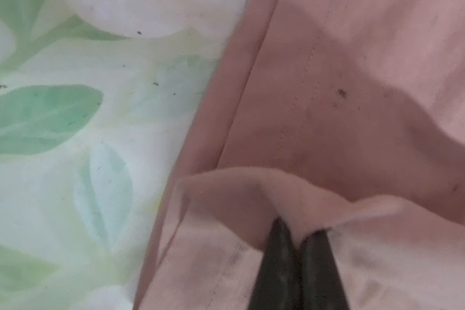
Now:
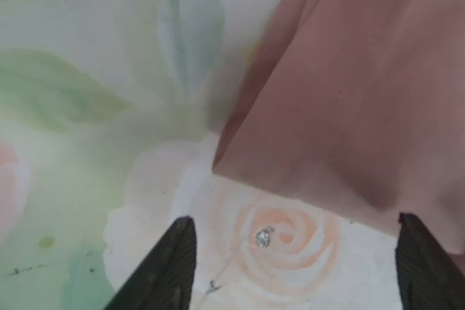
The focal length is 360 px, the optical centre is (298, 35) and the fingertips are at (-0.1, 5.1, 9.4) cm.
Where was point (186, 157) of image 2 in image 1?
[114, 300]
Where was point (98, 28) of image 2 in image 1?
[23, 211]
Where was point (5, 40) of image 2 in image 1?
out of view
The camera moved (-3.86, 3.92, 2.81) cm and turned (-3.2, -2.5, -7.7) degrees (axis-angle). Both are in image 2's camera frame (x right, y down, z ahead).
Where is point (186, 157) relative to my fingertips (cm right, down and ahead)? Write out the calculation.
Match in image 1: (114, 300)
Lens distortion: small, but non-square pixels can throw off triangulation
Depth by eye ≈ 11.5 cm
Right of the camera ≈ -3.6 cm
Down from the camera ≈ 3.7 cm
Offset = (right, down, depth) - fingertips = (-3.6, 3.7, 11.5) - (-0.1, 5.1, 9.4) = (-3.5, -1.4, 2.1) cm
Would the fingertips close on that exact spot? no
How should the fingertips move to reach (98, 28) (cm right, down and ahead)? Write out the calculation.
Match in image 1: (23, 211)
Lens distortion: small, but non-square pixels can throw off triangulation
Depth by eye ≈ 10.3 cm
Right of the camera = (x - centre x) · depth / focal length = (98 - 298) · 10.3 / 360 = -5.7 cm
Down from the camera = (y - centre y) · depth / focal length = (28 - 35) · 10.3 / 360 = -0.2 cm
Offset = (right, down, depth) - fingertips = (-5.7, -0.2, 10.3) - (-0.1, 5.1, 9.4) = (-5.6, -5.3, 0.9) cm
Would the fingertips close on that exact spot? no
